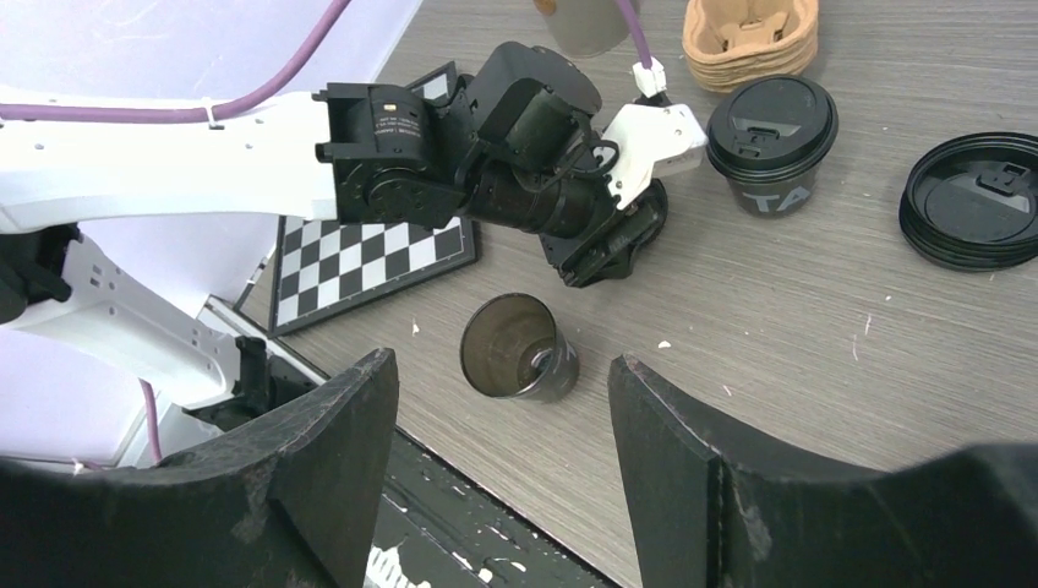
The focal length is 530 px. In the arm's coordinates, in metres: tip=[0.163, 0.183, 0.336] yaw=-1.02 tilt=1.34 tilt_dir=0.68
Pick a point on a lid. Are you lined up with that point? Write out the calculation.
Lid: pixel (971, 190)
Going straight down, the gripper lands at: (698, 480)
Error right in the picture: about 0.216 m
Error up in the picture: about 0.177 m
Picture right, in the arm's axes = (cos(yaw), sin(yaw)) = (cos(-1.02), sin(-1.02)) = (0.523, -0.852)
Picture up, in the arm's axes = (-sin(yaw), cos(yaw)) = (0.852, 0.523)
Move = error right * picture right + error up * picture up = 0.216 * (0.523, -0.852) + 0.177 * (0.852, 0.523) = (0.264, -0.091) m
Target = tip + move = (0.163, 0.183) + (0.264, -0.091) = (0.427, 0.092) m
Length of the move = sqrt(0.264^2 + (-0.091)^2) = 0.279 m
Lined up (within 0.02 m)? 0.279 >= 0.02, so no
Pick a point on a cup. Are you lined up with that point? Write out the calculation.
Cup: pixel (772, 125)
Going straight down, the gripper lands at: (698, 480)
Error right in the picture: about 0.102 m
Error up in the picture: about 0.229 m
Picture right, in the arm's axes = (cos(yaw), sin(yaw)) = (cos(-1.02), sin(-1.02)) = (0.523, -0.852)
Picture up, in the arm's axes = (-sin(yaw), cos(yaw)) = (0.852, 0.523)
Move = error right * picture right + error up * picture up = 0.102 * (0.523, -0.852) + 0.229 * (0.852, 0.523) = (0.248, 0.033) m
Target = tip + move = (0.163, 0.183) + (0.248, 0.033) = (0.411, 0.216) m
Length of the move = sqrt(0.248^2 + 0.033^2) = 0.250 m
Lined up (within 0.02 m)? 0.250 >= 0.02, so no
